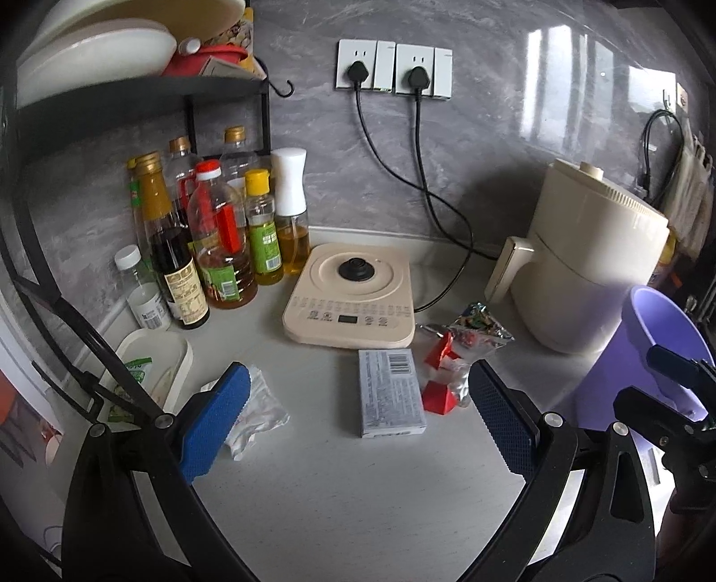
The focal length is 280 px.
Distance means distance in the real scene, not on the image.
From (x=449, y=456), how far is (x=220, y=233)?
0.381m

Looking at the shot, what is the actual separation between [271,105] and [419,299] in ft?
1.322

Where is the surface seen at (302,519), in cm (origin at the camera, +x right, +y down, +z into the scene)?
(-4.9, 20.7, 17.8)

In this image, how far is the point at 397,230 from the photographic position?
0.493 meters

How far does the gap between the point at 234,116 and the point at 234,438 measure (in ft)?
1.560

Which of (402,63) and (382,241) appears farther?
(382,241)

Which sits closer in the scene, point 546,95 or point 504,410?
point 504,410

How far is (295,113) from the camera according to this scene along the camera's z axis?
37.6 cm

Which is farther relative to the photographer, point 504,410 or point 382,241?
point 382,241

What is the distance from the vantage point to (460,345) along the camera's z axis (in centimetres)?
35.4

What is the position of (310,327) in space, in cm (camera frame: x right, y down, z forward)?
(-5.8, 4.9, 33.6)

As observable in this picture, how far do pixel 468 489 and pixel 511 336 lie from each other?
217mm

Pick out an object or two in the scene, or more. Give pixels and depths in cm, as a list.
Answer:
- white dish (151, 363): 26.4 cm
- wall sockets (394, 69): 31.6 cm
- cream air fryer (586, 264): 25.3 cm
- crumpled white tissue (257, 411): 26.1 cm
- flat grey-blue box (390, 393): 27.2 cm
- beige induction cooker (351, 295): 38.9 cm

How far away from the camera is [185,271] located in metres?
0.307

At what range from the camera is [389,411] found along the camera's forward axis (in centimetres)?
25.5

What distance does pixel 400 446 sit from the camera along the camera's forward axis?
24.4cm

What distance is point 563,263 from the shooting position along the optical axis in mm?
288

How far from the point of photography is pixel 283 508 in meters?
0.184
